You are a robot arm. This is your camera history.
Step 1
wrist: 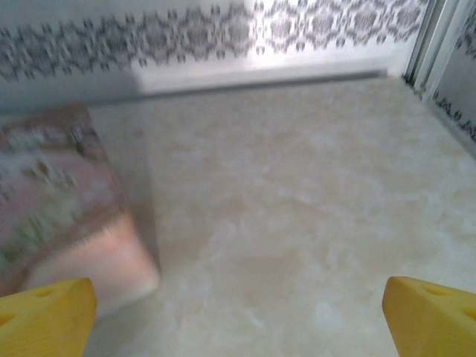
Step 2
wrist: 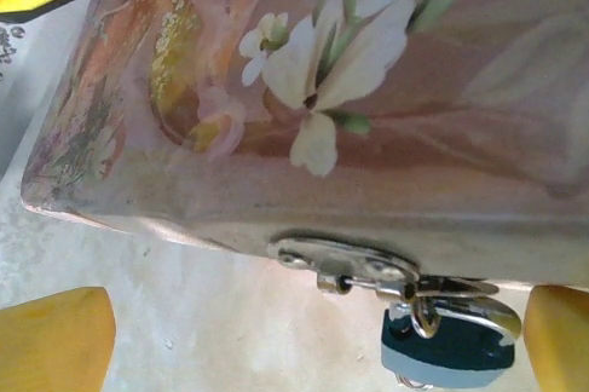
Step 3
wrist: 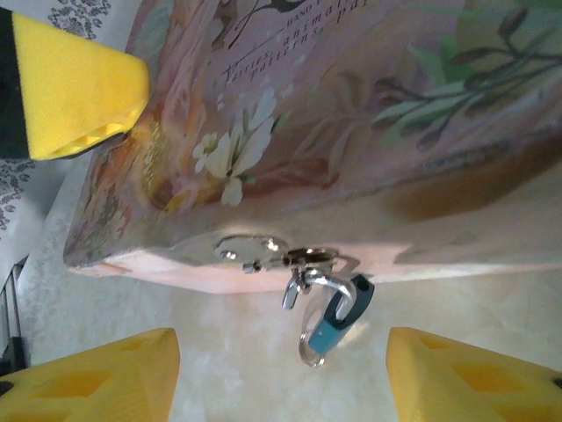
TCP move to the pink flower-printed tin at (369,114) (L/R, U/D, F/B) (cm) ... right by 1.5, then up by 6.1, then back by 0.4
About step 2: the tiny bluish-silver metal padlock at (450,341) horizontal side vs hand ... right
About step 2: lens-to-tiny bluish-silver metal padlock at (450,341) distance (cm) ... 7.8
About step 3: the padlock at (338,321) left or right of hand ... right
